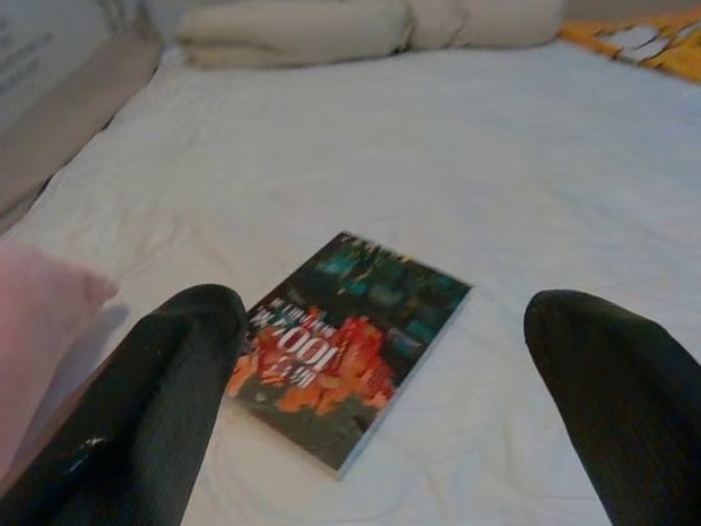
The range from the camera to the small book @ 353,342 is 14.4 inches.
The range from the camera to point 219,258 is 18.9 inches.
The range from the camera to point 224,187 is 23.7 inches.
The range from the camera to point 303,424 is 12.3 inches.
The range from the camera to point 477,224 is 20.0 inches.
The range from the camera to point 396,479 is 11.4 inches.
